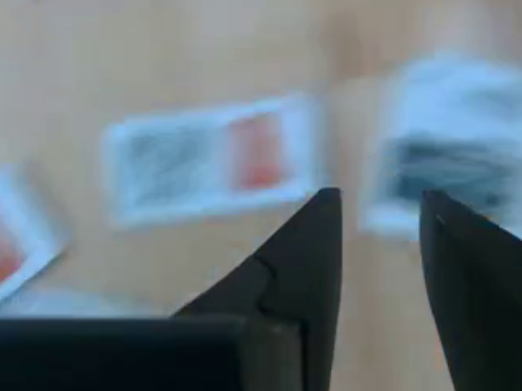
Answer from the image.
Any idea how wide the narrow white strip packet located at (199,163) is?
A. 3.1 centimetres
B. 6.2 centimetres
A

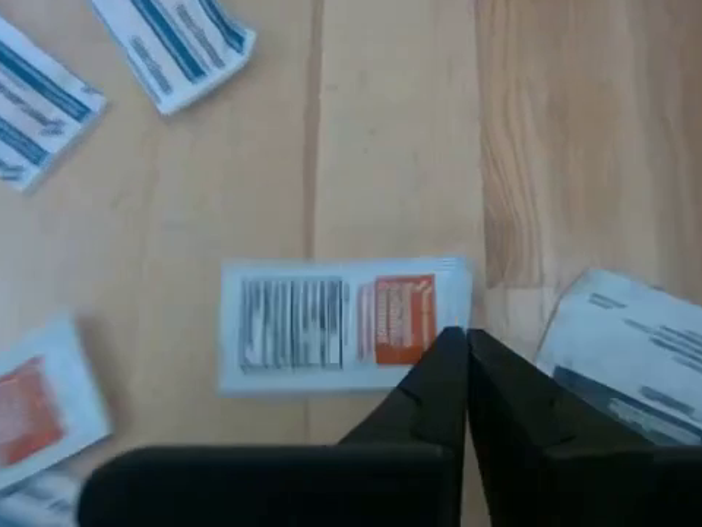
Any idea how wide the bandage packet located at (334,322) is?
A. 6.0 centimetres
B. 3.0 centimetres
B

